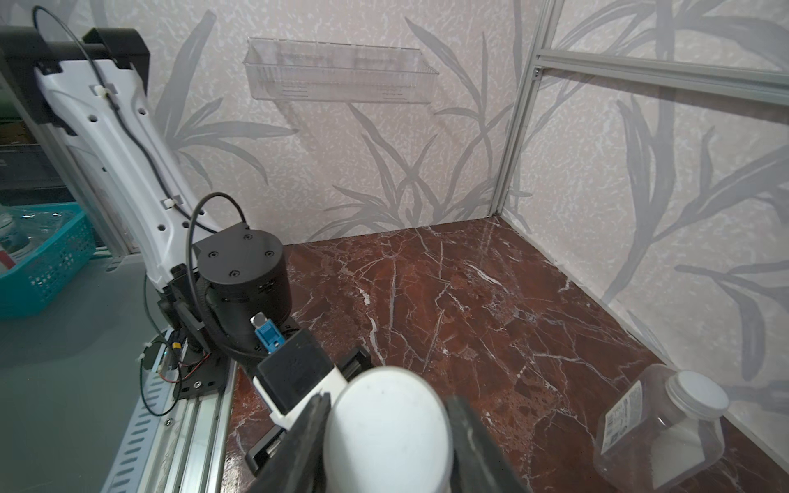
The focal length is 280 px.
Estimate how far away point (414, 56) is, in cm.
61.4
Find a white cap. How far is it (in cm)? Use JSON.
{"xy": [697, 394], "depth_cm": 27.0}
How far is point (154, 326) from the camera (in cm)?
50.3
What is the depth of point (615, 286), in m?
0.585
